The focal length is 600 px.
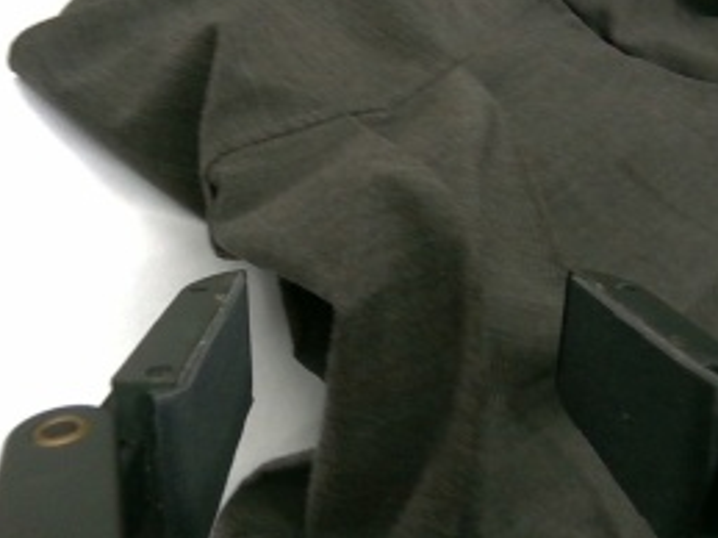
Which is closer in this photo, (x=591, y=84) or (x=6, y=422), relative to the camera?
(x=6, y=422)

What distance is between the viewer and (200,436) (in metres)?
0.077

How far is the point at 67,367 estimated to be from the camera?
18.6cm

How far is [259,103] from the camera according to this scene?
0.598 ft

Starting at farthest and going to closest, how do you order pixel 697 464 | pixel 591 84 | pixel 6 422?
pixel 591 84 → pixel 6 422 → pixel 697 464

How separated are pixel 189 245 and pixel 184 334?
0.139 metres

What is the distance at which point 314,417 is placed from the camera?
0.204 meters

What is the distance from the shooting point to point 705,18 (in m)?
0.264

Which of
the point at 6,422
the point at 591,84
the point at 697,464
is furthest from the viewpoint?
the point at 591,84

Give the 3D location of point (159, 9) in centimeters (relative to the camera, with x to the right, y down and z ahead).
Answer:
(-6.7, -8.7, 20.1)

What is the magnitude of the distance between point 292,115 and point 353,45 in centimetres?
4.3

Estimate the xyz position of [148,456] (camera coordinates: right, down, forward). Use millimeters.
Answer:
(-25, 22, 71)

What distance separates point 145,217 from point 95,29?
6.4 centimetres

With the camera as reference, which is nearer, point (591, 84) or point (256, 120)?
point (256, 120)

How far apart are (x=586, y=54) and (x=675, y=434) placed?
202 millimetres

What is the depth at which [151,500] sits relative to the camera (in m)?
0.071

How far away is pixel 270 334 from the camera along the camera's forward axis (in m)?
0.210

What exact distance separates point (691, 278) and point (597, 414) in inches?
5.29

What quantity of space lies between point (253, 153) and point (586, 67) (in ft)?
0.466

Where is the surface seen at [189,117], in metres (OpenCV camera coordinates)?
(-0.055, -0.049, 0.195)

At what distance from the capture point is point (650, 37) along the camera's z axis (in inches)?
9.73

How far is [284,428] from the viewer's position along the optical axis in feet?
0.658
